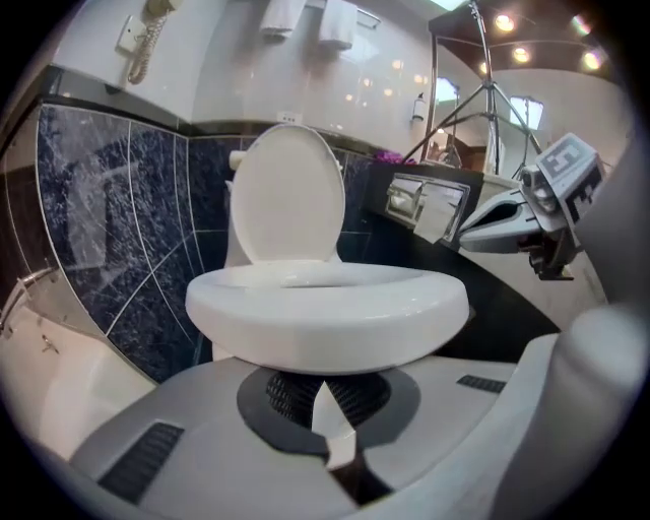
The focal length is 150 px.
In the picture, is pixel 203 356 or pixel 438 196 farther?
pixel 203 356

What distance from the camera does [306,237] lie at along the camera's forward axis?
49.3cm

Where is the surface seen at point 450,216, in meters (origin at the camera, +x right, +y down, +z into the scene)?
(0.364, -0.117, 0.351)

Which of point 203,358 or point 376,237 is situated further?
point 376,237

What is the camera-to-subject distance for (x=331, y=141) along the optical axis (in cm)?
57.9

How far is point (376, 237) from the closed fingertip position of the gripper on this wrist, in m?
0.881

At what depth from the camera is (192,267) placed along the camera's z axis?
1.893ft

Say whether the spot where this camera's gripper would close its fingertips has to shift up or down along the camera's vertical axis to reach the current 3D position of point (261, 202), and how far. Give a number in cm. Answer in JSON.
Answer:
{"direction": "up", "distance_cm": 21.8}

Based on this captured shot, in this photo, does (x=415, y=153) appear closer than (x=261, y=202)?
No

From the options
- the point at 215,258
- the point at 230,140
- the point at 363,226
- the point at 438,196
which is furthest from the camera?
the point at 363,226

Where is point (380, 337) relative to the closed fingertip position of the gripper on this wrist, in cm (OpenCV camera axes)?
(2.0, -1.6, -4.5)

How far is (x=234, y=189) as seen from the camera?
381 mm

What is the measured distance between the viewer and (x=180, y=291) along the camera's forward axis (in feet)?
1.504

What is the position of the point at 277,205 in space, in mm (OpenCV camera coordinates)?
(-131, -159, 442)

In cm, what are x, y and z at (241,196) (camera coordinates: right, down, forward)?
(-22.9, -17.7, 39.5)

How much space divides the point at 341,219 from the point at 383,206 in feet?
0.814

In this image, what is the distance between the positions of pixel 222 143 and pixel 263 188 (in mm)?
336

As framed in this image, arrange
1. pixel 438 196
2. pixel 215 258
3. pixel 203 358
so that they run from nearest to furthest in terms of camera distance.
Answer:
pixel 438 196 < pixel 203 358 < pixel 215 258

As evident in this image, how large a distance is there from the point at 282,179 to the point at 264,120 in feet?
1.079

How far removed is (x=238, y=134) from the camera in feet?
1.525

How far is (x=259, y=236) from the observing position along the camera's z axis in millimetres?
446

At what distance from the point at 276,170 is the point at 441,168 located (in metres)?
0.496

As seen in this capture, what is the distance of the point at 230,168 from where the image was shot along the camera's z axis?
522 mm

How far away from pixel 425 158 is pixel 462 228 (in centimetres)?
67.2

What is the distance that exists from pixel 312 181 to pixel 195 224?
569mm

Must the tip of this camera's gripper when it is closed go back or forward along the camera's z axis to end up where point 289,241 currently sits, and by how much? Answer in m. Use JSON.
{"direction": "forward", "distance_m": 0.371}

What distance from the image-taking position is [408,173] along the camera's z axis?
474mm
